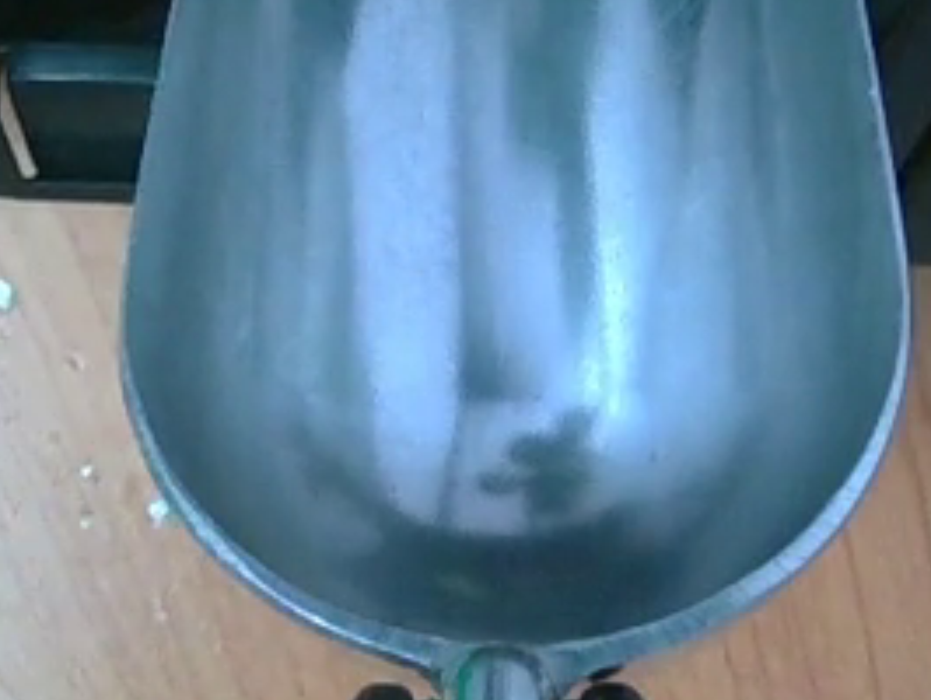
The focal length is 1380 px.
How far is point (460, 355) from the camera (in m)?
0.106
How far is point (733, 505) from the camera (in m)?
0.097
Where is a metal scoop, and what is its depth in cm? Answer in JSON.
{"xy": [516, 138], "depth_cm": 11.2}
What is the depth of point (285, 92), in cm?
11.1
